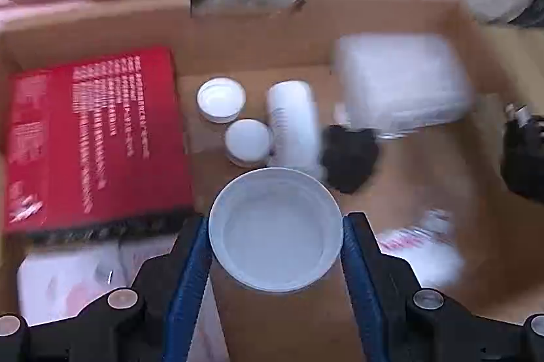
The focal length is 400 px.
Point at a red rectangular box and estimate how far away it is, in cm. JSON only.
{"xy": [97, 151], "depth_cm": 18.8}
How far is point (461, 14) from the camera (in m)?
0.244
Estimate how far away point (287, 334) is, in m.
0.187
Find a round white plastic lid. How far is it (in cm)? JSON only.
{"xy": [220, 98], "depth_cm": 24.0}
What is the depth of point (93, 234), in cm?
17.1
